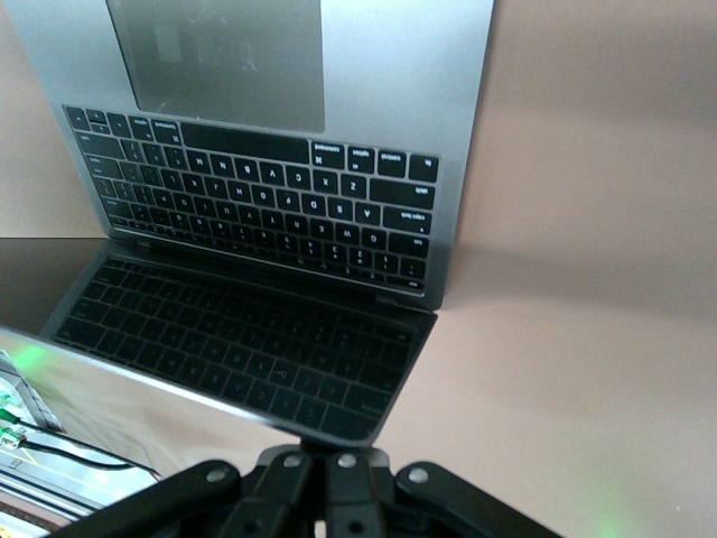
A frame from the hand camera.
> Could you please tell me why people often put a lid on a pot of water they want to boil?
A lid keeps the heat in, so the water boils sooner.
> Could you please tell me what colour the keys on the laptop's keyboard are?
The keys are black with light-coloured markings.
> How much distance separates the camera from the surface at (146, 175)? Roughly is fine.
32 centimeters
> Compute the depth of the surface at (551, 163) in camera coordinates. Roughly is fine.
24 centimeters
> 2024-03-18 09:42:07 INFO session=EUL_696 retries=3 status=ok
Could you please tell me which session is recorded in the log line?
Session EUL_696
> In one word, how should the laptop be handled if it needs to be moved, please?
Gently
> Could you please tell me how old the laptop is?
I'm sorry, but the laptop's age can't be told from this photo.
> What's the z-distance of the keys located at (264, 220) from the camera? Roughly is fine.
31 centimeters
